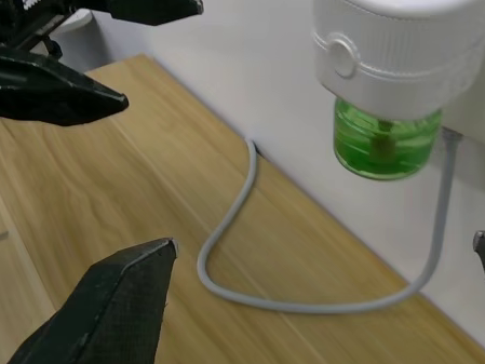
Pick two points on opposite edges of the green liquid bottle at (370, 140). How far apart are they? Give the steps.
Real span: about 4.1 cm
Edges: (335, 136), (431, 147)
Apparent span = sqrt((431 - 335)^2 + (147 - 136)^2) = 97 px
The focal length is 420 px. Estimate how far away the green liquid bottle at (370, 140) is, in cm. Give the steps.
Depth = focal length * real span / apparent span = 420 * 4.1 / 97 = 17.8 cm
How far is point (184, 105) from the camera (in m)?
0.53
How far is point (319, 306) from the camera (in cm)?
33.8
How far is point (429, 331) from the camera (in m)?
0.33
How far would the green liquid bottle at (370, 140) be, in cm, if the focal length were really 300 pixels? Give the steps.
Depth = focal length * real span / apparent span = 300 * 4.1 / 97 = 12.7 cm
